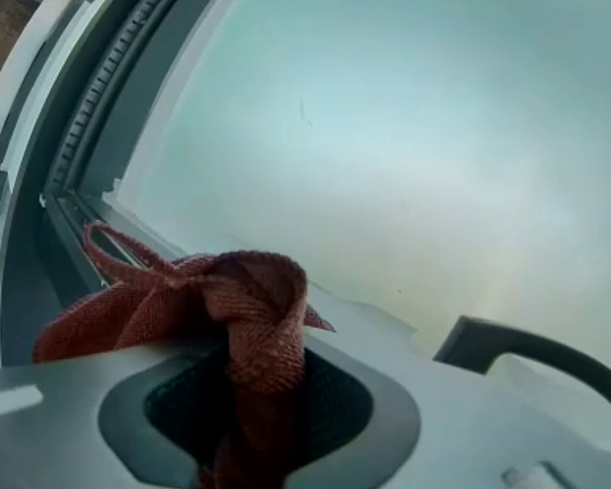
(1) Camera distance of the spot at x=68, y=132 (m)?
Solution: about 0.157 m
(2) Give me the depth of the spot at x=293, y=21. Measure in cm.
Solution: about 17.5 cm
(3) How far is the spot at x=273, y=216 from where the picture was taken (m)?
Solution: about 0.169 m
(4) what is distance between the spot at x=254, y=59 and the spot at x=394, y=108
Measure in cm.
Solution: about 14.6 cm
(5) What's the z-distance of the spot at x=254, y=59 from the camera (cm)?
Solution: about 18.5 cm
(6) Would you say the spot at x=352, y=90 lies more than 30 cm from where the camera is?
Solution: no
